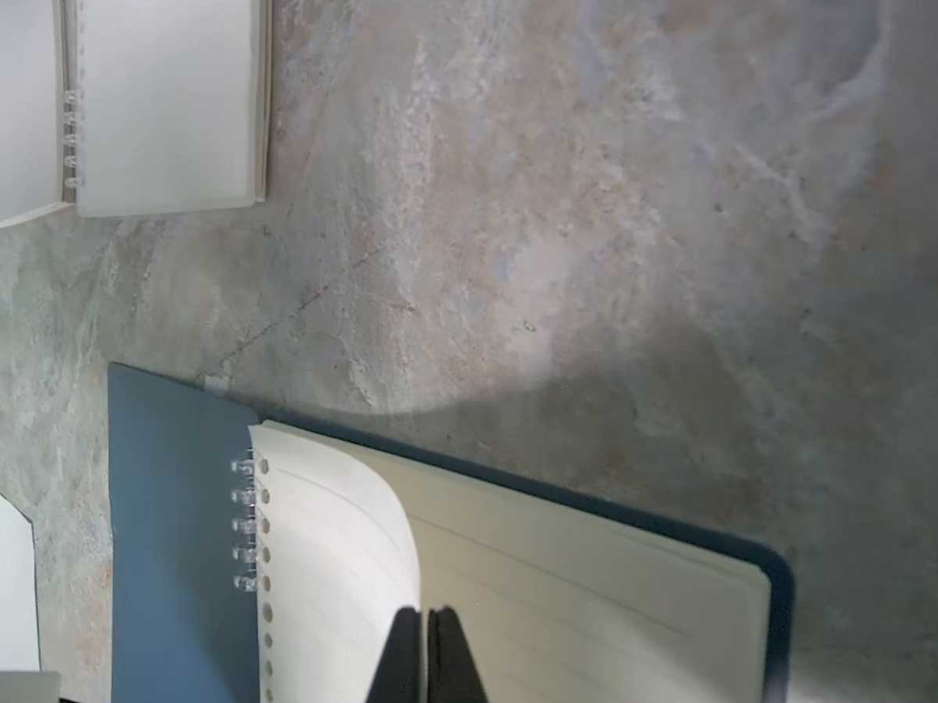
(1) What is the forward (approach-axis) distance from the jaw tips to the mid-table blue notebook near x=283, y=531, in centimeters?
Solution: 6.3 cm
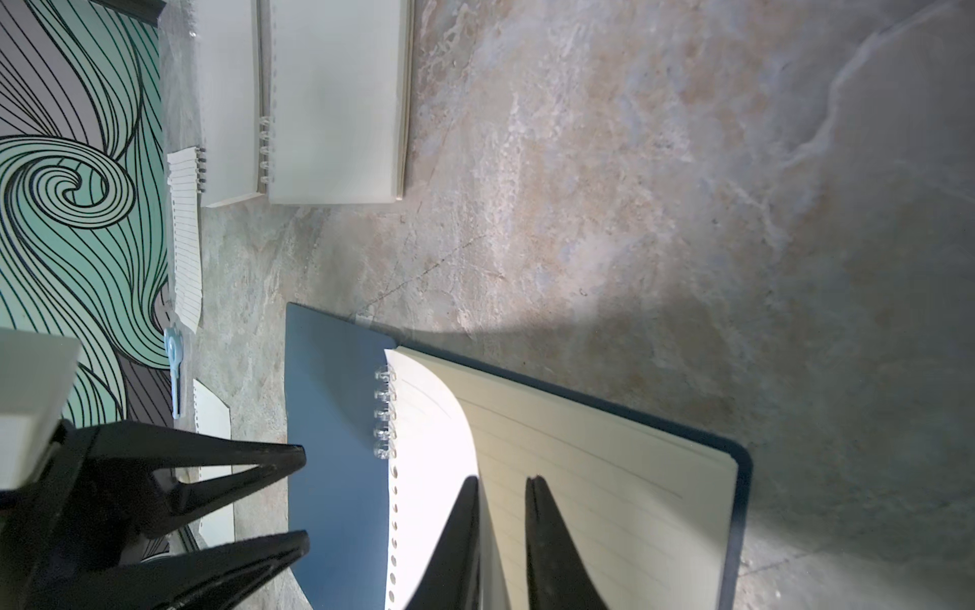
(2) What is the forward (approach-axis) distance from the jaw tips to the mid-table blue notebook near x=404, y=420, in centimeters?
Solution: 7.0 cm
